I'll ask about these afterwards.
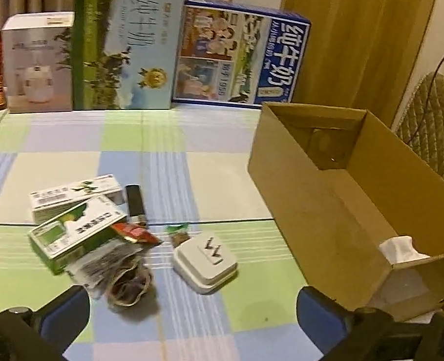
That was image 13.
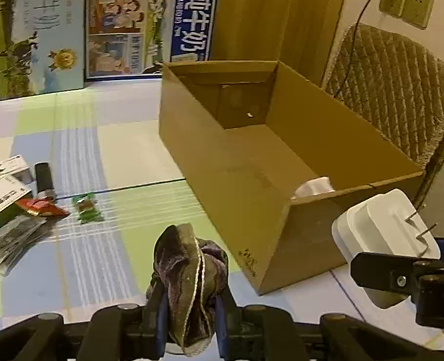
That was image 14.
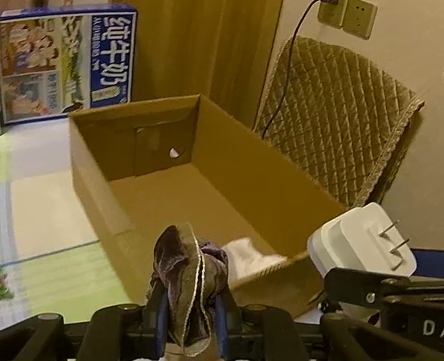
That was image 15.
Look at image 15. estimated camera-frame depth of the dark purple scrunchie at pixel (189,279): 140 mm
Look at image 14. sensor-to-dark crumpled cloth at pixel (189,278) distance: 140 mm
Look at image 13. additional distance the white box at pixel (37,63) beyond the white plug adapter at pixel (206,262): 197 mm
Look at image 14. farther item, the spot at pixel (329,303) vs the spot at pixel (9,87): the spot at pixel (9,87)
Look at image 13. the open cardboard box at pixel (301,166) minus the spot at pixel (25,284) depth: 86 mm
